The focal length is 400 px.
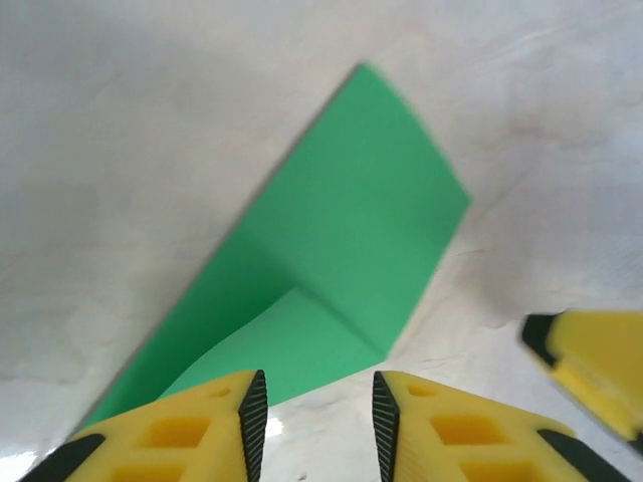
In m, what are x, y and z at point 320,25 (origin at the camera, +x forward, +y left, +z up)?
(0.163, -0.002, 0.090)

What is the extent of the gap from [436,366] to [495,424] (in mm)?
159

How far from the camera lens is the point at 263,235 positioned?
0.153 metres

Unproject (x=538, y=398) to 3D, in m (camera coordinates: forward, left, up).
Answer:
(0.283, -0.161, -0.113)

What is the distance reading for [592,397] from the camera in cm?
17.2

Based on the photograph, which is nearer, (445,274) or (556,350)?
(556,350)

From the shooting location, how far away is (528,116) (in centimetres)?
25.6

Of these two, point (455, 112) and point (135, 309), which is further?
point (455, 112)

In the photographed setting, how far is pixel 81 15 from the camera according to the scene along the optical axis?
116 millimetres

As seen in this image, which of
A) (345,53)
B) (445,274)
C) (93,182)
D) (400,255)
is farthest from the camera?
(445,274)

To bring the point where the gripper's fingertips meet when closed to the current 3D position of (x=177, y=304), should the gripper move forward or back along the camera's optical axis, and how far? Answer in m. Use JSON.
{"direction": "forward", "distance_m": 0.043}

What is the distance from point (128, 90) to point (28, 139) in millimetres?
32

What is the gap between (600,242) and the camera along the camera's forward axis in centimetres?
32.9

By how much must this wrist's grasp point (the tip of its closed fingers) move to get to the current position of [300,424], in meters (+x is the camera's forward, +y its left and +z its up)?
(0.075, 0.007, -0.042)

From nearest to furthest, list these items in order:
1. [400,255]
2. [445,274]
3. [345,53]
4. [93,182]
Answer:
[93,182] → [345,53] → [400,255] → [445,274]

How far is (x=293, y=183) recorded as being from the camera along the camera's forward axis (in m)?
0.160

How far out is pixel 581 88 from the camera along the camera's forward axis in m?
0.296

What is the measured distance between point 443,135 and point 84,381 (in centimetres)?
19.3

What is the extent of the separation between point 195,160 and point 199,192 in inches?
0.44

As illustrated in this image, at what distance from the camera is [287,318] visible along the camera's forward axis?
0.161m

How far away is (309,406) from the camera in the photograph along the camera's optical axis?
17.0cm

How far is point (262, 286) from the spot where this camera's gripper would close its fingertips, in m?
0.067

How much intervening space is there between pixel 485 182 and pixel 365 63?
0.106m

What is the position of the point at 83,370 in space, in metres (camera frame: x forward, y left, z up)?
(0.121, 0.072, -0.040)

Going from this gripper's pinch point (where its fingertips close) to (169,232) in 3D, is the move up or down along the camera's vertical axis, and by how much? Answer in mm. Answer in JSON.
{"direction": "up", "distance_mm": 39}

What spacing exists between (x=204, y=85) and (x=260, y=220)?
5.2cm

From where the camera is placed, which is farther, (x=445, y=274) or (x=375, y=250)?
(x=445, y=274)
